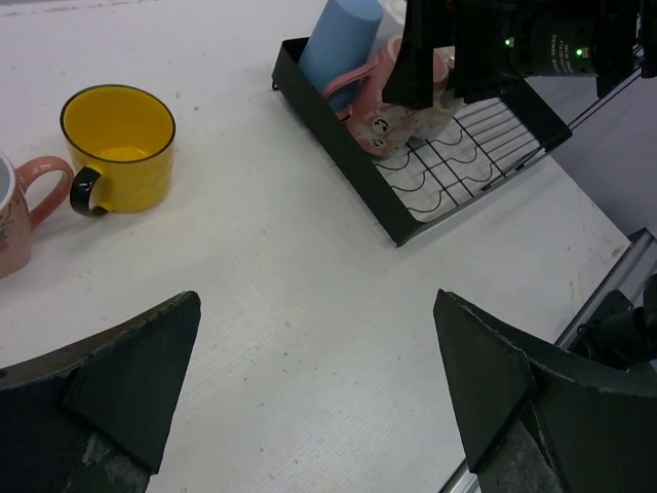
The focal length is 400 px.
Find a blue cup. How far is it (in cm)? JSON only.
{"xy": [343, 36], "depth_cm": 43.4}
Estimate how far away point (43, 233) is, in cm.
35.7
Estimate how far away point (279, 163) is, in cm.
48.9
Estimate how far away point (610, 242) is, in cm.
66.3
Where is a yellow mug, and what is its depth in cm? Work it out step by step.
Pixel: (117, 127)
Opposite edges: (113, 85), (128, 212)
Span in the image = √((128 - 113)² + (212 - 85)²) = 128 px
True span ≈ 11.5 cm
Distance from the camera = focal length × true span / span in the image = 400 × 11.5 / 128 = 35.9 cm
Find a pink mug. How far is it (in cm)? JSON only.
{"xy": [18, 221], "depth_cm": 28.6}
